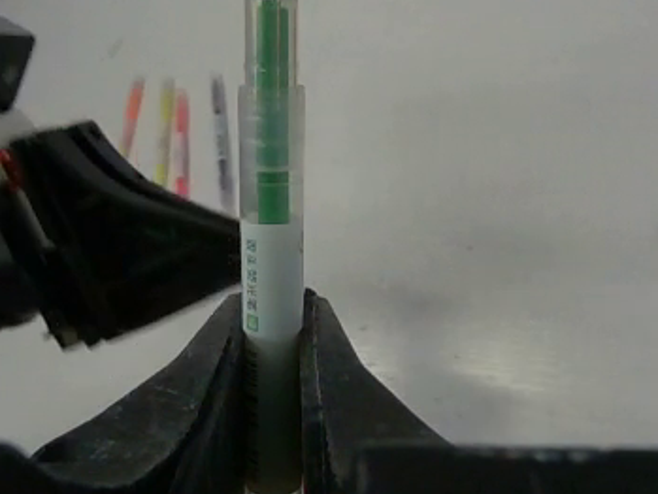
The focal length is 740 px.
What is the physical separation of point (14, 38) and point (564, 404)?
0.378 metres

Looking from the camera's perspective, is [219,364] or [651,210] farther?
[651,210]

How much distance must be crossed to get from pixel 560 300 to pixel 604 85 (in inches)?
6.30

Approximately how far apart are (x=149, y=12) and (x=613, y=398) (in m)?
0.595

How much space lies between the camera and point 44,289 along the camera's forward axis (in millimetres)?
325

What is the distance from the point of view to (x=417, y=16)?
0.621 metres

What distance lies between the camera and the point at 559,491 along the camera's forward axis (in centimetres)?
3.4

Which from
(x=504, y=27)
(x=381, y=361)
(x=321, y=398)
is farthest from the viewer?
(x=504, y=27)

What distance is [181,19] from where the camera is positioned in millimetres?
753

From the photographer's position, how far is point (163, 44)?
754mm

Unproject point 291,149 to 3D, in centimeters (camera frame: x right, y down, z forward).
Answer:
(-0.6, -1.4, 10.9)

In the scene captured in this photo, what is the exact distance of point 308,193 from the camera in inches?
24.10

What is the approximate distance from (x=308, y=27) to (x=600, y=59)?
263 mm

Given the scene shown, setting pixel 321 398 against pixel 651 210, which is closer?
pixel 321 398

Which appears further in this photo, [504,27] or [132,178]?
[504,27]

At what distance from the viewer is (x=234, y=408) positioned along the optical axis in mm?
88

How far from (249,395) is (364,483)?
0.210 ft

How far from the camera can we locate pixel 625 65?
1.730ft

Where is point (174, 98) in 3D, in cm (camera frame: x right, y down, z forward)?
(-15.2, -14.5, 71.7)

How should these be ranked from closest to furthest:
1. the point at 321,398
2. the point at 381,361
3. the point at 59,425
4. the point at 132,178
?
the point at 321,398 < the point at 132,178 < the point at 381,361 < the point at 59,425

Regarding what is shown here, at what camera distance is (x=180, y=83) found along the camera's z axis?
72.3 cm

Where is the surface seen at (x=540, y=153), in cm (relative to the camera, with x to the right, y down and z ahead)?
(15.1, -6.7, 53.3)

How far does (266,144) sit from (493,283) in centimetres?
43.1
